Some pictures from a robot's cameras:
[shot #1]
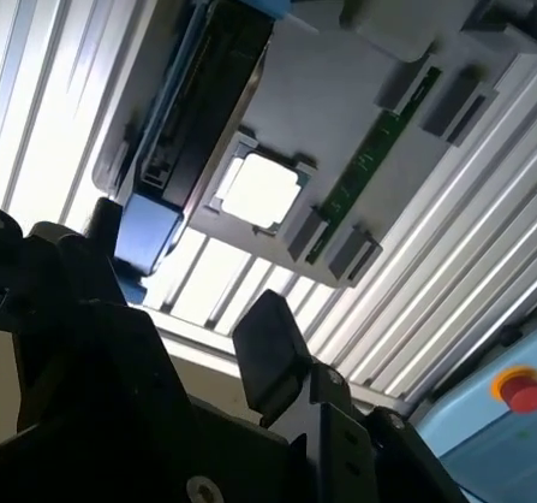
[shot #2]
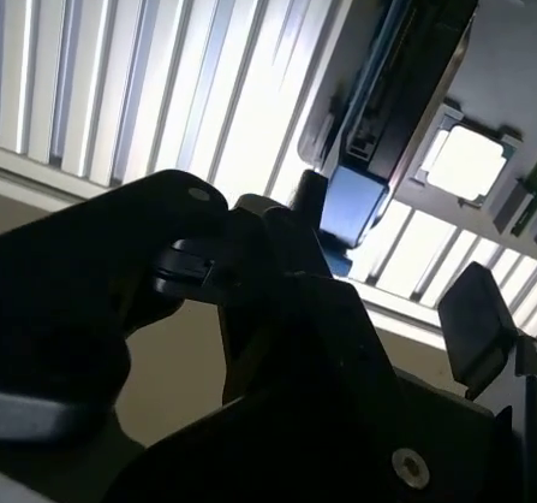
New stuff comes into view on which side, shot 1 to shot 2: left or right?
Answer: left
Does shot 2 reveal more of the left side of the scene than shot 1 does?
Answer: yes
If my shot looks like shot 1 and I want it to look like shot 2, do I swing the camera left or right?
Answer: left
